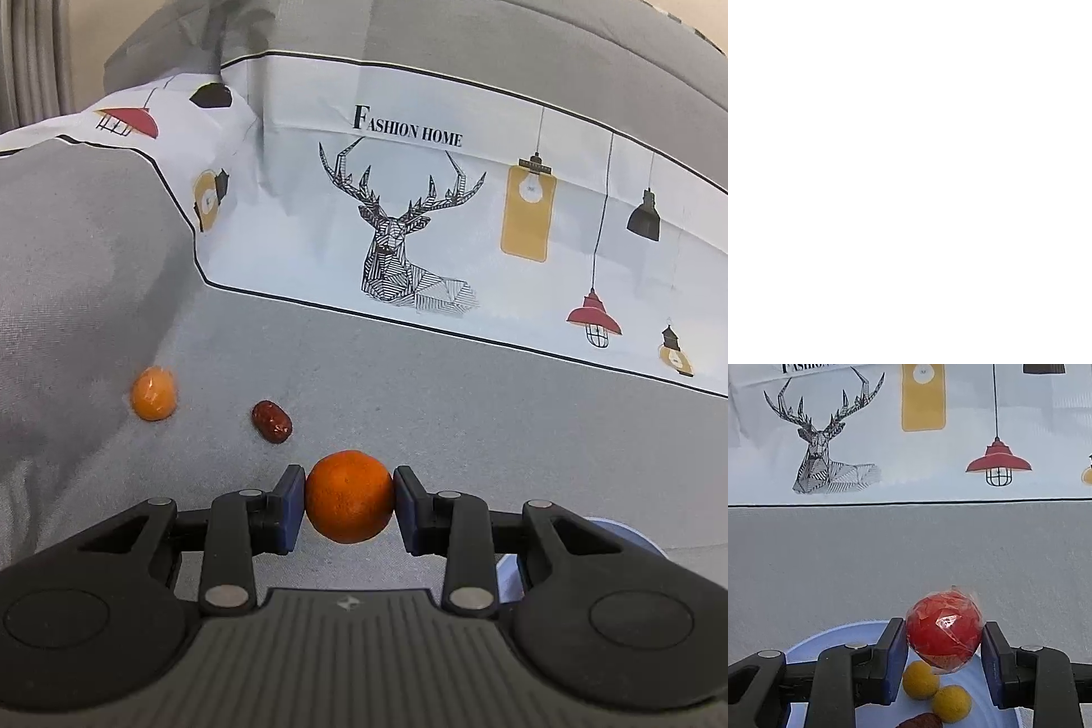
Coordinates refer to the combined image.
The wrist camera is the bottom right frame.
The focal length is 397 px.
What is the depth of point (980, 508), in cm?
44.3
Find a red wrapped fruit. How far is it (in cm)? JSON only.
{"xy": [944, 631], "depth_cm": 13.1}
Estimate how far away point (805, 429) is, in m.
0.55
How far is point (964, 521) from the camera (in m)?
0.43
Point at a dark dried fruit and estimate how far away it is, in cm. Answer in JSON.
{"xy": [920, 725], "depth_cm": 23.6}
